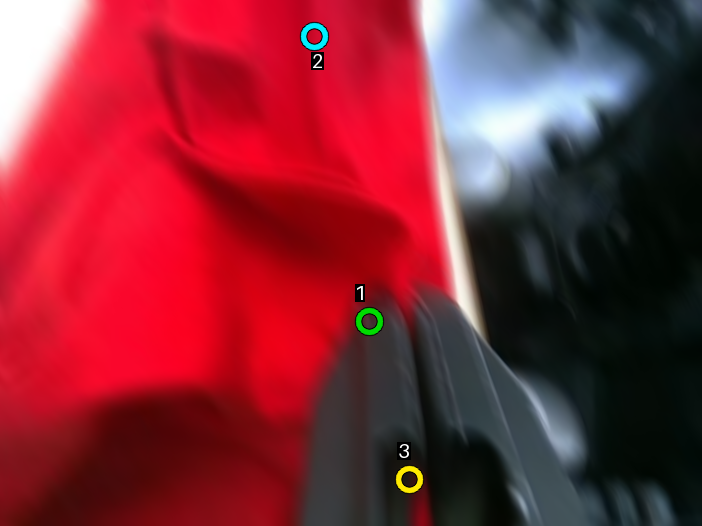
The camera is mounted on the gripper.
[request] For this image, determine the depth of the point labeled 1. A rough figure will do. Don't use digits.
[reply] seven centimetres
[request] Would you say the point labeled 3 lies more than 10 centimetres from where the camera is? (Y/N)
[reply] N
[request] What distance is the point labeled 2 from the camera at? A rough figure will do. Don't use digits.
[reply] eighteen centimetres
